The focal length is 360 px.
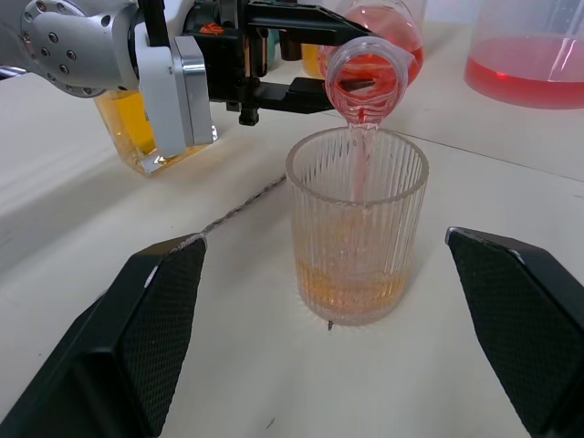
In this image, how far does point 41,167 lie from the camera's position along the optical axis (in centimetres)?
35.6

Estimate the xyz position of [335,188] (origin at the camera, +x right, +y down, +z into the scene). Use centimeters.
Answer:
(2.3, -1.5, 19.8)

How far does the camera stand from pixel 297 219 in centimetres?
17.8

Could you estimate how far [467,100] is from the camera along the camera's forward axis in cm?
41.0

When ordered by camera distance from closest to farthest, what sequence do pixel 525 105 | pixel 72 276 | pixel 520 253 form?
pixel 520 253 → pixel 72 276 → pixel 525 105

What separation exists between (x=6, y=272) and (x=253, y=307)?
0.599 feet

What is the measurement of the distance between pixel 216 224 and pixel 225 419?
14.0cm

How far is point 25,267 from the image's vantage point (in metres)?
0.253

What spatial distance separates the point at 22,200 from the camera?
0.315 metres

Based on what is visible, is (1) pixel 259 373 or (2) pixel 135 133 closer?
(1) pixel 259 373

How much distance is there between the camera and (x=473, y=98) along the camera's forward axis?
0.416 m

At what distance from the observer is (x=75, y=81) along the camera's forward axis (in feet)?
0.688

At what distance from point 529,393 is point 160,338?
0.073m

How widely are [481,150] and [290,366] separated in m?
0.263

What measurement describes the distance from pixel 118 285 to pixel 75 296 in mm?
202

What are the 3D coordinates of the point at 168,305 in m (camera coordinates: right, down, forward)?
(-0.026, 0.019, 0.073)

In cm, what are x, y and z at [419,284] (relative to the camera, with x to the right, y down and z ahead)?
(7.9, 4.3, 22.3)

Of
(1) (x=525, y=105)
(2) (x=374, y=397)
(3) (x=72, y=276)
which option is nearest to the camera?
(2) (x=374, y=397)

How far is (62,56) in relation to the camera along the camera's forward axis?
198mm

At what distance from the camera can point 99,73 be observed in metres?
0.201

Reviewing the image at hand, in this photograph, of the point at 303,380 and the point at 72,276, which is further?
the point at 72,276

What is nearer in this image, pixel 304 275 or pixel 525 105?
pixel 304 275

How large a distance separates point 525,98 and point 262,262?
1.142 feet
